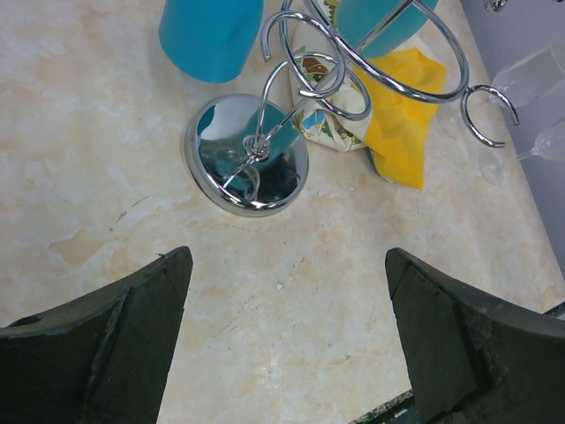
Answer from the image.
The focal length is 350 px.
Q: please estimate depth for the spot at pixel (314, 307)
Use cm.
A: 39.4 centimeters
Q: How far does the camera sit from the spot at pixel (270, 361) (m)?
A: 0.355 meters
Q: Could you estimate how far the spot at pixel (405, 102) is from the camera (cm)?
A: 51.4 centimeters
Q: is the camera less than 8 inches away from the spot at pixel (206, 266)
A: no
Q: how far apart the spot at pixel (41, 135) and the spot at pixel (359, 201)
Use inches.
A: 14.2 inches
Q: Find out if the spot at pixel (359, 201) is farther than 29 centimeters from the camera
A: yes
